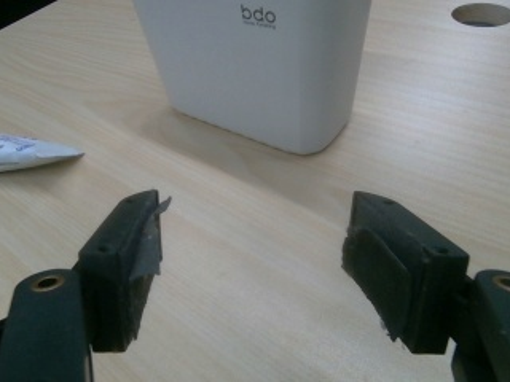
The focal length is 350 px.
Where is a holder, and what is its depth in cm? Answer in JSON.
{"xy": [260, 64], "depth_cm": 20.0}
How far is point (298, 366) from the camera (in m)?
0.154
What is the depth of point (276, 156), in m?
0.242
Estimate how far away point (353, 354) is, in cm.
15.5
